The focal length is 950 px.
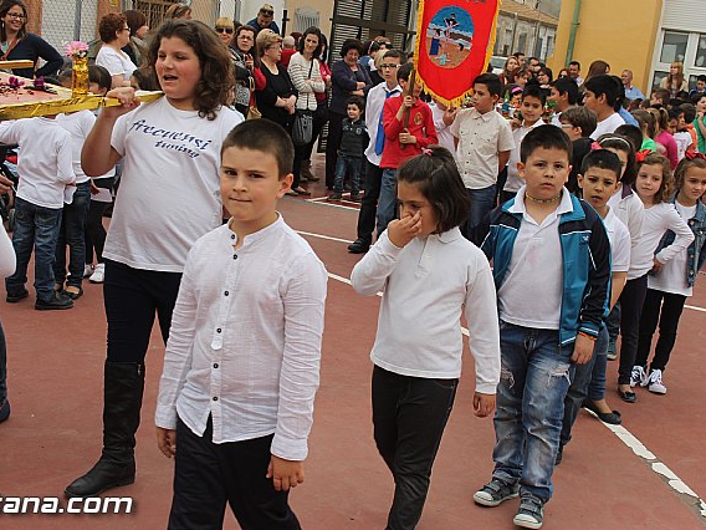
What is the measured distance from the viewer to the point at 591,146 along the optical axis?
269 inches

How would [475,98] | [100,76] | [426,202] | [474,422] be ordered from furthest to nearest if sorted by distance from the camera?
[475,98] → [100,76] → [474,422] → [426,202]

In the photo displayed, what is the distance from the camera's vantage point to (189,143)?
159 inches

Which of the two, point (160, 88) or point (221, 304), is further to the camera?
point (160, 88)

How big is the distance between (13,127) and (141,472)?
357cm

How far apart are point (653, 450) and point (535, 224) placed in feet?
6.69

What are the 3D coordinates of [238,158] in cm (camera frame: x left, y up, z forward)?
(38, 35, 313)

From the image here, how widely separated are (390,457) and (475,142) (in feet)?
17.1

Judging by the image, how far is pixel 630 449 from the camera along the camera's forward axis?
5.72 meters

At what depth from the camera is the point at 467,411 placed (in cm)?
596

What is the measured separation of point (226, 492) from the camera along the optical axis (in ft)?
10.5

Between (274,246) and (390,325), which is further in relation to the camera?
(390,325)

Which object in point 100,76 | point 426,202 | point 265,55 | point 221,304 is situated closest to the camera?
point 221,304

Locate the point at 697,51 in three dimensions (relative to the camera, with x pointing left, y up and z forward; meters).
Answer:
(-9.63, 5.95, 26.68)

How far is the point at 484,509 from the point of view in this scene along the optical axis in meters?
4.69

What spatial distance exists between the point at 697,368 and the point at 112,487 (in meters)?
4.97

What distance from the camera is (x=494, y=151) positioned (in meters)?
8.93

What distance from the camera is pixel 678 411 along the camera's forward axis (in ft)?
21.4

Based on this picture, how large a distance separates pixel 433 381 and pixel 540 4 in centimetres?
3605

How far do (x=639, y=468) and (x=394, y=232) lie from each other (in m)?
2.56

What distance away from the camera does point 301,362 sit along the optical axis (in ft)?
10.1

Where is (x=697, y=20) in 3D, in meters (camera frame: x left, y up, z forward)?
(-9.53, 6.75, 26.39)

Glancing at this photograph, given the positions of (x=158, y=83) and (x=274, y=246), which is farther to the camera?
(x=158, y=83)
